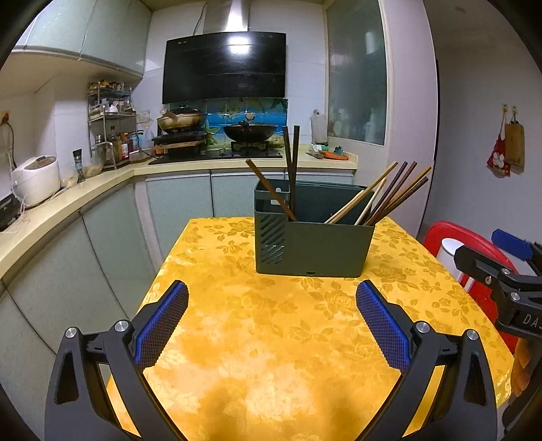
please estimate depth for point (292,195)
approximately 318mm
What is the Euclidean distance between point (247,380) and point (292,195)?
approximately 268mm
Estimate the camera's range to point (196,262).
approximately 419mm
